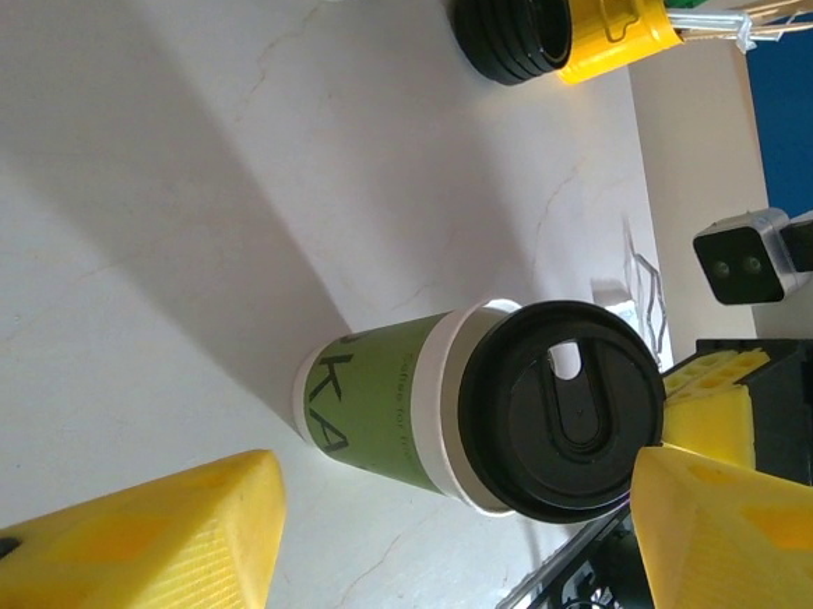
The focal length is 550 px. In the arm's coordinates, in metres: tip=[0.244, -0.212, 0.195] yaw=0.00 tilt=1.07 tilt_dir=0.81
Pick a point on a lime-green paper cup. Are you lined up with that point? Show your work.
Lime-green paper cup: at (380, 407)
Spot straight below the gripper: (85, 442)
Error right in the picture ≈ 0.080 m
Error up in the picture ≈ 0.013 m
Picture right, in the arm's axes = (cos(yaw), sin(yaw)) = (cos(0.00), sin(0.00)) = (1.000, 0.000)
Picture up, in the arm's axes = (-sin(yaw), cos(yaw)) = (0.000, 1.000)
Move = error right × picture right + error up × picture up = 0.080 × (1.000, 0.000) + 0.013 × (0.000, 1.000) = (0.080, 0.013) m
New position = tip + move = (0.244, -0.212) + (0.080, 0.013) = (0.324, -0.199) m
Distance to move = √(0.080² + 0.013²) = 0.081 m
Lined up (within 0.02 m)? 0.081 ≥ 0.02, so no
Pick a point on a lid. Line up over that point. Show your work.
Lid: at (559, 407)
Spot straight below the gripper: (85, 442)
Error right in the picture ≈ 0.107 m
Error up in the picture ≈ 0.012 m
Picture right, in the arm's axes = (cos(yaw), sin(yaw)) = (cos(0.00), sin(0.00)) = (1.000, 0.000)
Picture up, in the arm's axes = (-sin(yaw), cos(yaw)) = (0.000, 1.000)
Move = error right × picture right + error up × picture up = 0.107 × (1.000, 0.000) + 0.012 × (0.000, 1.000) = (0.107, 0.012) m
New position = tip + move = (0.244, -0.212) + (0.107, 0.012) = (0.351, -0.200) m
Distance to move = √(0.107² + 0.012²) = 0.108 m
Lined up already (within 0.02 m)? 0.108 ≥ 0.02, so no
